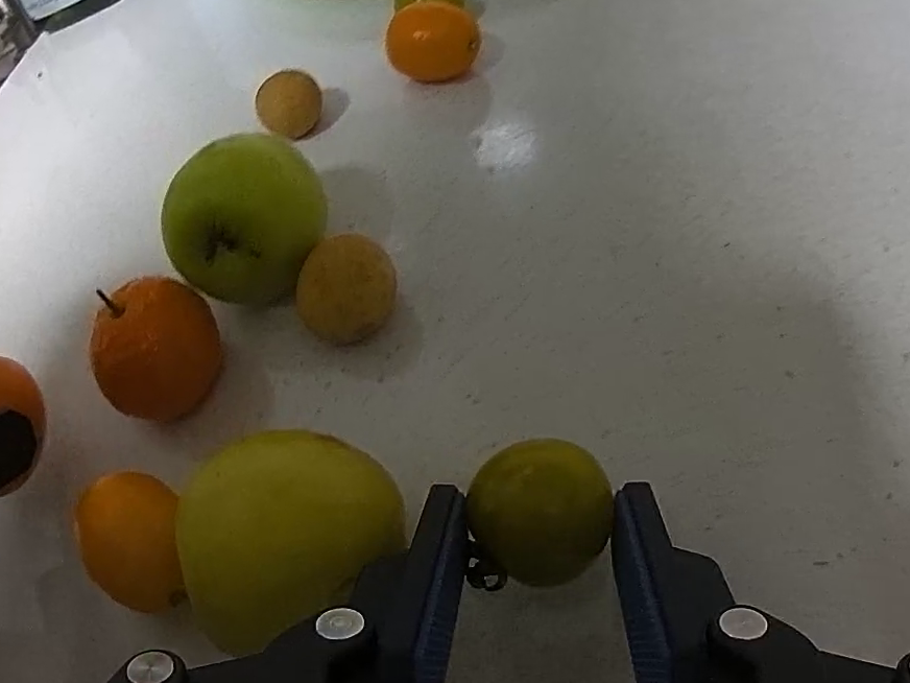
[request] Which of the image's two halves, right or left, should you print if you want the yellow-green pear out of the print?
[reply] Right
[request] Where would you grab the yellow-green pear, its left or right side, to pull it out toward the nearest side edge of the image?
[reply] Left
